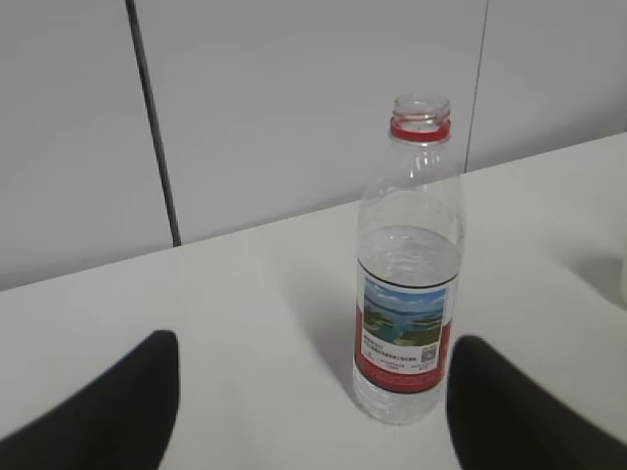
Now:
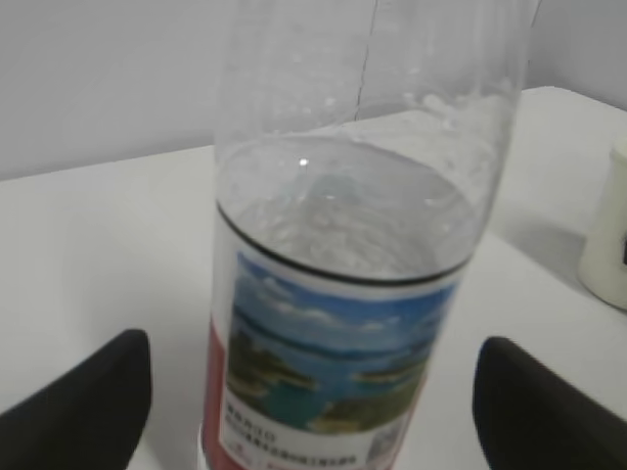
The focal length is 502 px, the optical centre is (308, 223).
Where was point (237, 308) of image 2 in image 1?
[365, 296]
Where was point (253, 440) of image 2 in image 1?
[374, 349]
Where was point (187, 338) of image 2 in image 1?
[345, 320]
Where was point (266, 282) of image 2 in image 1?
[375, 286]
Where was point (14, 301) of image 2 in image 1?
[257, 298]
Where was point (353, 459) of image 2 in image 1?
[415, 359]
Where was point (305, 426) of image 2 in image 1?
[393, 342]
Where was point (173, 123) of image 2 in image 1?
[332, 186]
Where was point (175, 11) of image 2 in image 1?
[333, 119]
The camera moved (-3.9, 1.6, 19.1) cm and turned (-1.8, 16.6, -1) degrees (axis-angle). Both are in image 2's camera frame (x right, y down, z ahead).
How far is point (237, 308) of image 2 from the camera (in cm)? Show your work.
Same point in image 1: (365, 296)
Lens distortion: small
With the camera's turn undone = (365, 296) rotated by (1.8, -16.6, 1) degrees = (217, 280)
Parallax in y = 280 - 308 = -28 px
Pixels from centre = 280 - 223 = 57 px
Depth = (focal length * move down - pixels from centre * move ahead) / parallax = (502 * 1.6 - 57 * 19.1) / (-28) = (803.2 - 1088.7) / (-28) = -285.5 / (-28) = 10.2 cm
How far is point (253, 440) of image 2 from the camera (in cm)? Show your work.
Same point in image 1: (374, 349)
Lens distortion: small
With the camera's turn undone = (374, 349) rotated by (1.8, -16.6, 1) degrees = (225, 333)
Parallax in y = 333 - 440 = -107 px
Pixels from centre = 333 - 223 = 110 px
Depth = (focal length * move down - pixels from centre * move ahead) / parallax = (502 * 1.6 - 110 * 19.1) / (-107) = (803.2 - 2101) / (-107) = -1297.8 / (-107) = 12.1 cm
